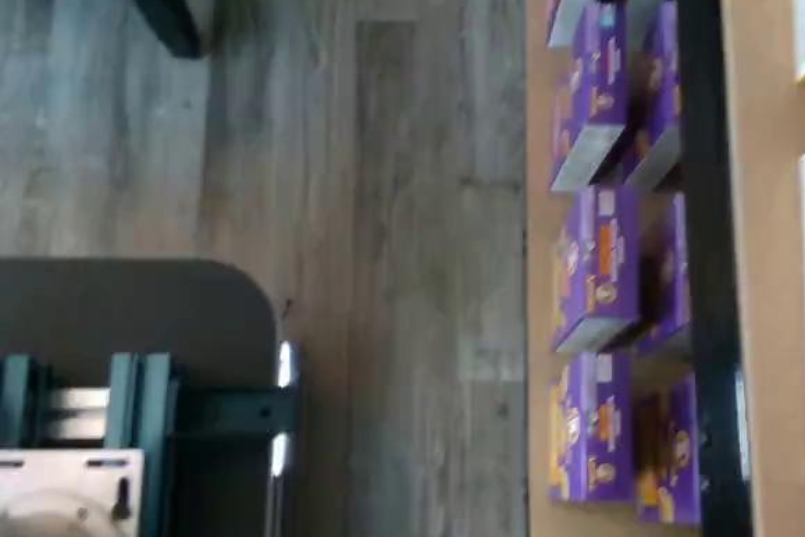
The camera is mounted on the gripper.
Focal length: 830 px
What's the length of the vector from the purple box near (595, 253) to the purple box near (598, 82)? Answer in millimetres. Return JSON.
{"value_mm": 182}
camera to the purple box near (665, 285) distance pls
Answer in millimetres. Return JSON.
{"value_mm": 861}
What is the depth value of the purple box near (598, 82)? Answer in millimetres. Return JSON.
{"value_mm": 863}
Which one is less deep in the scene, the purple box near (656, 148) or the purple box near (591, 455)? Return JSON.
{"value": "purple box near (591, 455)"}
